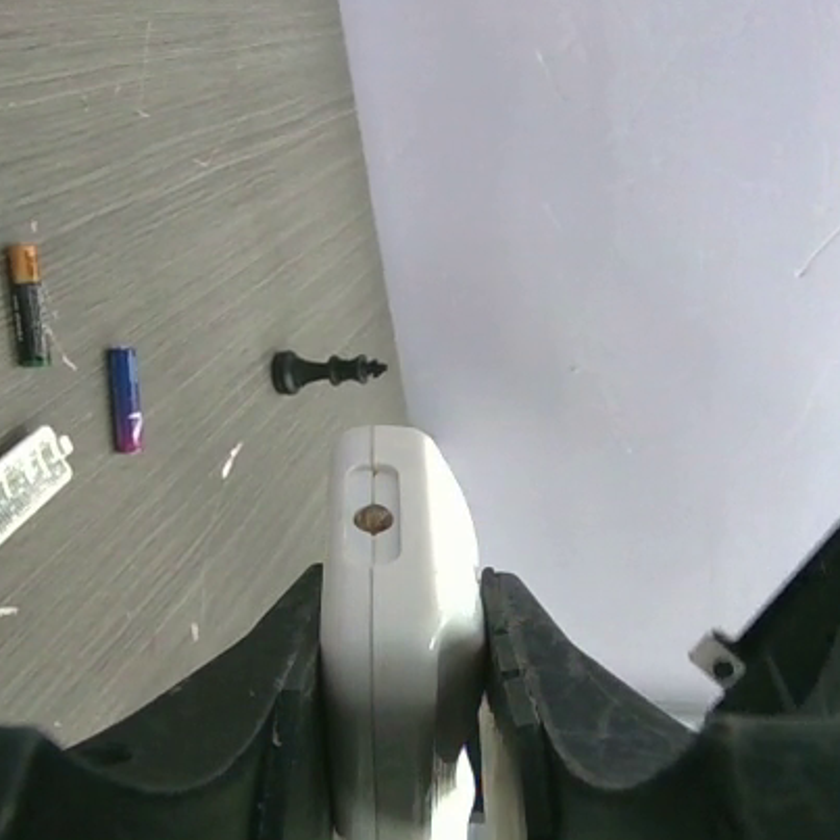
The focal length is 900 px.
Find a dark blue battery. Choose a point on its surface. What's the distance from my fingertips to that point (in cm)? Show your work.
Where the fingertips would meet: pixel (402, 585), depth ≈ 14.9 cm
Dark blue battery: pixel (124, 357), depth ≈ 36.4 cm
Ahead = object depth − fingertip depth = 36.4 − 14.9 = 21.5 cm
Right of the fingertips ≈ -11.7 cm
Down from the fingertips ≈ -6.5 cm
Distance = √(ahead² + right² + down²) = √(21.5² + (-11.7)² + (-6.5)²) = 25.3 cm
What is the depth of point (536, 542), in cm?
80.9
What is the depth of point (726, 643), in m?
0.26
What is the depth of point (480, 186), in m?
0.67
